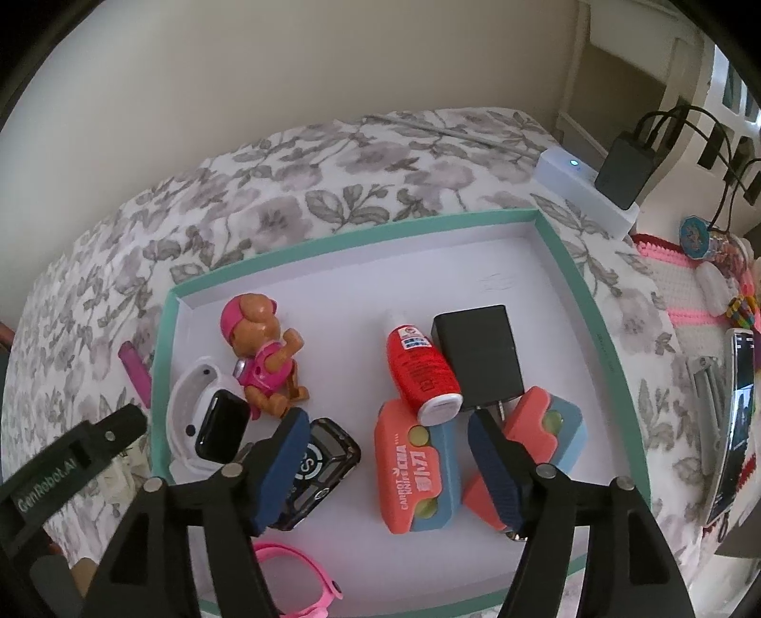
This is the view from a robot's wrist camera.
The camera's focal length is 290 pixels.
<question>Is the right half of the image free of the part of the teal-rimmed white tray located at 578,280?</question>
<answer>no</answer>
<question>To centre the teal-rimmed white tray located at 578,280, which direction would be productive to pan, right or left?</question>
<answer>right</answer>
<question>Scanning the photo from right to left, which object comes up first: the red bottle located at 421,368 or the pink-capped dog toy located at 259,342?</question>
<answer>the red bottle</answer>
